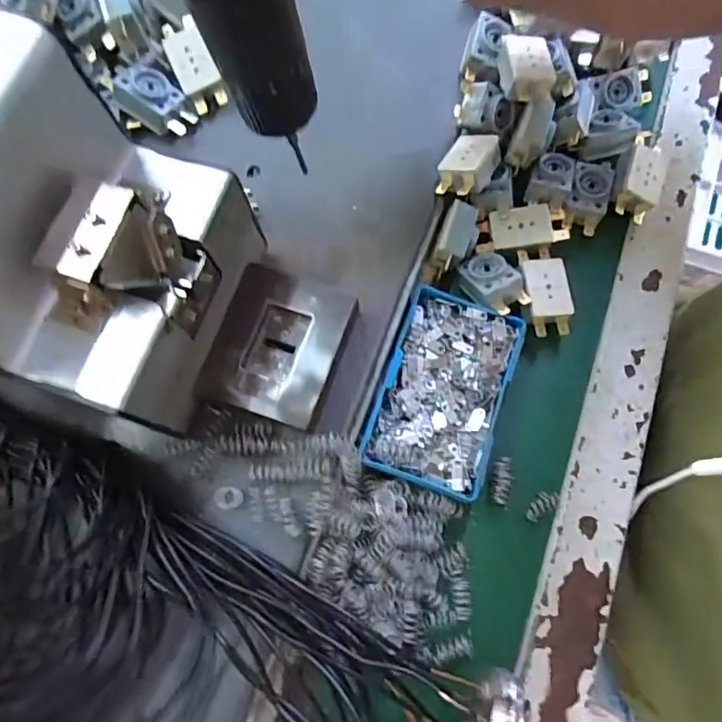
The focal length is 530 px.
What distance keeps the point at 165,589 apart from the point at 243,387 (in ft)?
0.350

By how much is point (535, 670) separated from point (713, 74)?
0.433 m

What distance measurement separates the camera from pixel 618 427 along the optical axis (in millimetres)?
322

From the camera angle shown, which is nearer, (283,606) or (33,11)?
(283,606)

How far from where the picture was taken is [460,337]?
321 mm

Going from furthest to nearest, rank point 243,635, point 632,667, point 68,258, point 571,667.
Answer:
point 632,667
point 571,667
point 243,635
point 68,258

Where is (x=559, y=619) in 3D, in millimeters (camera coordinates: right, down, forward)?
(111, 144, 293)

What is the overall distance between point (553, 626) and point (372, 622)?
0.102 m

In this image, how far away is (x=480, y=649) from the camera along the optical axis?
0.289 m

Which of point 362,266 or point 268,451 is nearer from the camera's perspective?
point 268,451

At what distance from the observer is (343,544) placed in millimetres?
286

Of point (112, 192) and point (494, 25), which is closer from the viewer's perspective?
point (112, 192)

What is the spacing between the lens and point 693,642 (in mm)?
294

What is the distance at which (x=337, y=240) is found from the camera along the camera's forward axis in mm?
324

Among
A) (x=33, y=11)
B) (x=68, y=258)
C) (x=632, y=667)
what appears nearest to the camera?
(x=68, y=258)

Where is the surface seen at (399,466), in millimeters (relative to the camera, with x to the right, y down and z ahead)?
(22, 60, 297)

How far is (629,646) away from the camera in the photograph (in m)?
0.360

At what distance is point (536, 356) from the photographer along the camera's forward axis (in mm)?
342

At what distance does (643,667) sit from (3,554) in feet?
1.273

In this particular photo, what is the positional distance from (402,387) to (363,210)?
116mm

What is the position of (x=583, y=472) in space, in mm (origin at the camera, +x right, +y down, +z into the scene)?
(133, 67, 315)

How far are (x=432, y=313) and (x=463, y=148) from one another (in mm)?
109

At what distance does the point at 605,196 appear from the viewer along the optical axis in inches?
13.62
